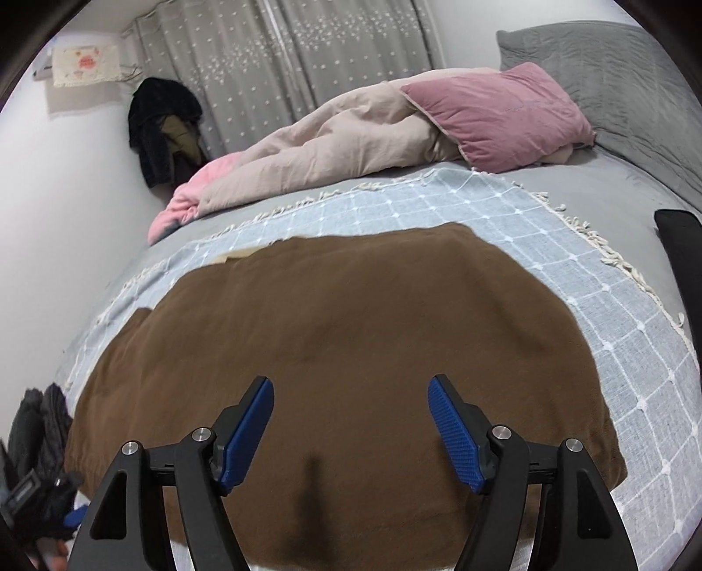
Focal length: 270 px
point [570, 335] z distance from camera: 5.9 inches
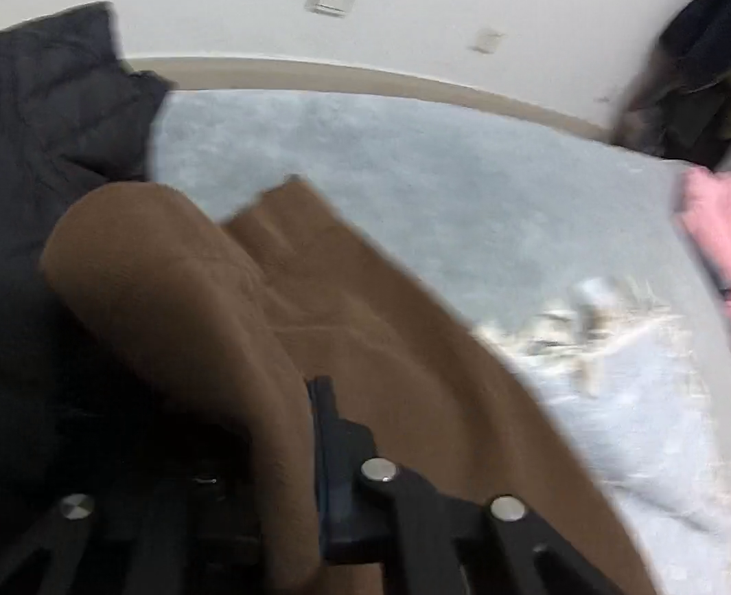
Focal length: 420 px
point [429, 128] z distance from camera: 10.3 inches
